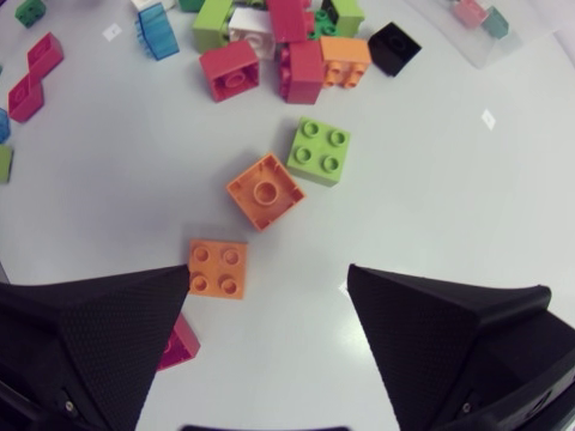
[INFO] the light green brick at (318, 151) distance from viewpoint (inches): 5.9
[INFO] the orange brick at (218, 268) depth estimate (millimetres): 142
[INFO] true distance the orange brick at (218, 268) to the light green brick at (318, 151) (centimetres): 8.5
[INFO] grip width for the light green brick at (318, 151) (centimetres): 3.2
